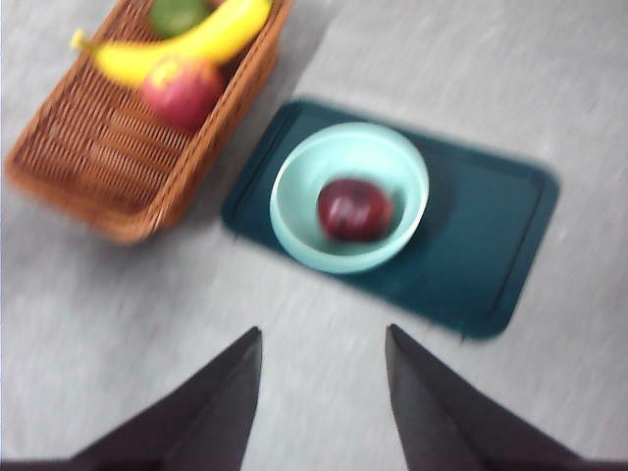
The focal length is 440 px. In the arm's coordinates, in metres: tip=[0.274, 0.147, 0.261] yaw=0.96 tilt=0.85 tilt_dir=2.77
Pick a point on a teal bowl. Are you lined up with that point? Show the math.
Teal bowl: pixel (294, 221)
Spot straight below the gripper: (402, 408)
Gap right in the image: about -0.074 m
Gap up in the image: about 0.139 m
Image right, in the arm's axes = (cos(yaw), sin(yaw)) = (cos(0.96), sin(0.96)) = (0.574, 0.819)
Image up, in the arm's axes = (-sin(yaw), cos(yaw)) = (-0.819, 0.574)
Move = gap right * image right + gap up * image up = -0.074 * (0.574, 0.819) + 0.139 * (-0.819, 0.574) = (-0.156, 0.019) m
Target = tip + move = (0.274, 0.147) + (-0.156, 0.019) = (0.118, 0.166) m
Distance to move = sqrt((-0.156)^2 + 0.019^2) = 0.157 m
Lined up (within 0.02 m)? 0.157 >= 0.02, so no
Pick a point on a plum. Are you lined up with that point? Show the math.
Plum: pixel (353, 210)
Spot straight below the gripper: (402, 408)
Gap right in the image: about -0.021 m
Gap up in the image: about 0.133 m
Image right, in the arm's axes = (cos(yaw), sin(yaw)) = (cos(0.96), sin(0.96)) = (0.574, 0.819)
Image up, in the arm's axes = (-sin(yaw), cos(yaw)) = (-0.819, 0.574)
Move = gap right * image right + gap up * image up = -0.021 * (0.574, 0.819) + 0.133 * (-0.819, 0.574) = (-0.121, 0.059) m
Target = tip + move = (0.274, 0.147) + (-0.121, 0.059) = (0.153, 0.206) m
Distance to move = sqrt((-0.121)^2 + 0.059^2) = 0.135 m
Lined up (within 0.02 m)? 0.135 >= 0.02, so no
